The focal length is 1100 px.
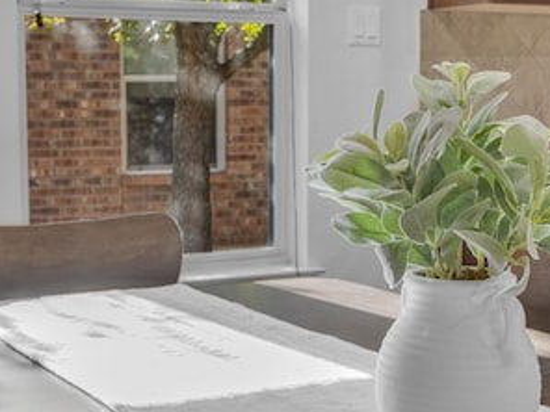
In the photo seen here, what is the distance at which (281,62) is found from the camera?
3.12 m

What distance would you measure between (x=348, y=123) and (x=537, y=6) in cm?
74

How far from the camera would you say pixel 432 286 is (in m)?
0.88

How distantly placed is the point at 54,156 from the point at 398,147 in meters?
2.05

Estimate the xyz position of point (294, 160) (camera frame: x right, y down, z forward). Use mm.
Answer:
(55, -130, 3140)

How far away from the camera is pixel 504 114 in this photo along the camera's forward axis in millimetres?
3681

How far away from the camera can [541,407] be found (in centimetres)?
105

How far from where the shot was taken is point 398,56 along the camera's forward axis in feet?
10.6

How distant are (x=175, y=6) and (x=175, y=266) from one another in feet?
4.15

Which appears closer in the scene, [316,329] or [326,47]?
[316,329]

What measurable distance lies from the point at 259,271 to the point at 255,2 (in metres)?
0.76

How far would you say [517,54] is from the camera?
3.66 meters

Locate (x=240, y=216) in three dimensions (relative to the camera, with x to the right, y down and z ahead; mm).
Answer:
(-98, 29, 3118)

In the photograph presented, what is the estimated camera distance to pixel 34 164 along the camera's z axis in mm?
2809

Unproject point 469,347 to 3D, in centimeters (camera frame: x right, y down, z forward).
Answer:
(15, 11, 87)

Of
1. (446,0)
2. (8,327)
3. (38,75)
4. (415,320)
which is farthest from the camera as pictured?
(446,0)

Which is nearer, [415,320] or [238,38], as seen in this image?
[415,320]

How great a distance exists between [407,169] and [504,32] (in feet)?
9.44

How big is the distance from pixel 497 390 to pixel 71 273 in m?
1.05

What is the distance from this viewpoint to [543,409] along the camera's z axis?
1.04 metres

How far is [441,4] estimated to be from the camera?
3396 mm

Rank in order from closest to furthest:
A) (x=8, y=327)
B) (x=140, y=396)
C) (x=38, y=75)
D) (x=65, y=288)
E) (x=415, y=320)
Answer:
(x=415, y=320)
(x=140, y=396)
(x=8, y=327)
(x=65, y=288)
(x=38, y=75)

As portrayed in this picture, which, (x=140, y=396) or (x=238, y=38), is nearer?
(x=140, y=396)
